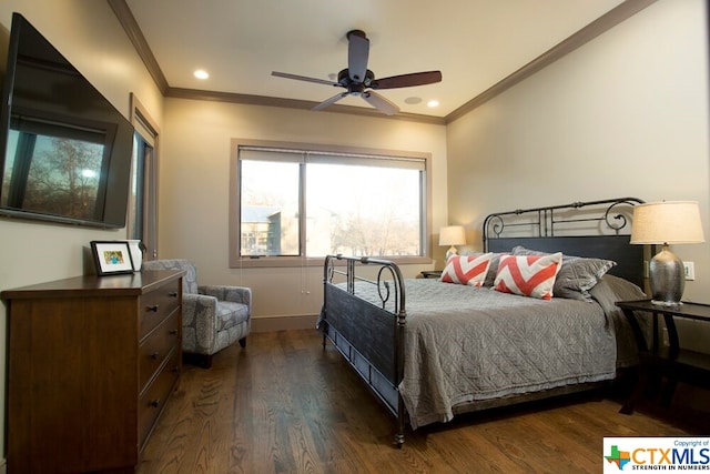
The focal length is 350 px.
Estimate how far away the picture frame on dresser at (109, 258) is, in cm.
209.2
